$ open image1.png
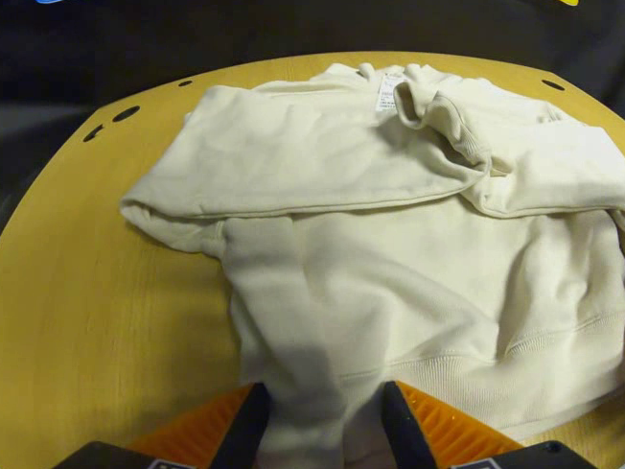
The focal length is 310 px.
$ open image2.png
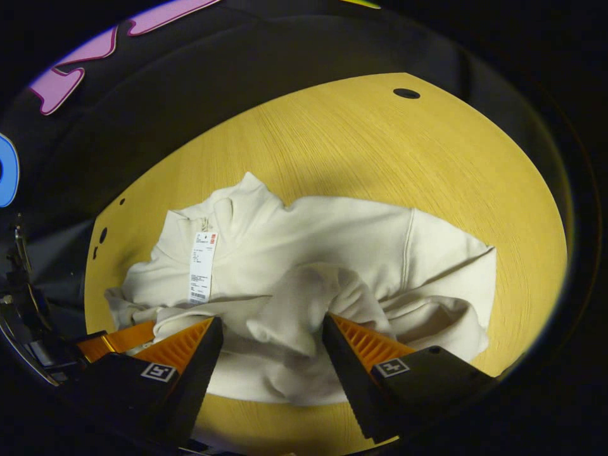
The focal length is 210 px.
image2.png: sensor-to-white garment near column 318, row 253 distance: 20 centimeters
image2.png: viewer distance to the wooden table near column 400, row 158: 23 centimeters
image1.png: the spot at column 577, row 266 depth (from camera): 14 centimeters
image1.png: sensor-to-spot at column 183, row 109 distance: 40 centimeters
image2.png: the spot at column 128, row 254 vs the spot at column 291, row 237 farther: the spot at column 128, row 254
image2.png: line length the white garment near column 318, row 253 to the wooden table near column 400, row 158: 18 centimeters
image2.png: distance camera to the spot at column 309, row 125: 29 centimeters
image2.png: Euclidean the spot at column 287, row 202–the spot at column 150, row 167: 42 centimeters
